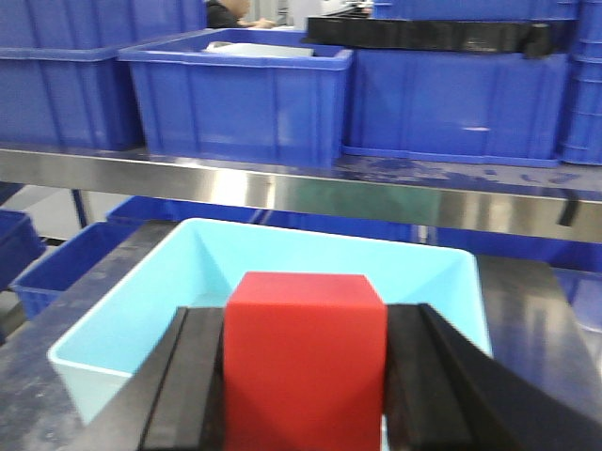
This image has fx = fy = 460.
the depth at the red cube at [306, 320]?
9.6 centimeters.
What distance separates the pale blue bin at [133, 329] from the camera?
Its depth is about 44.1 centimeters.
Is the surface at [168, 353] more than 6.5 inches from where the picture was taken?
no
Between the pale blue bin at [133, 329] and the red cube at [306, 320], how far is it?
About 39.0 centimeters.
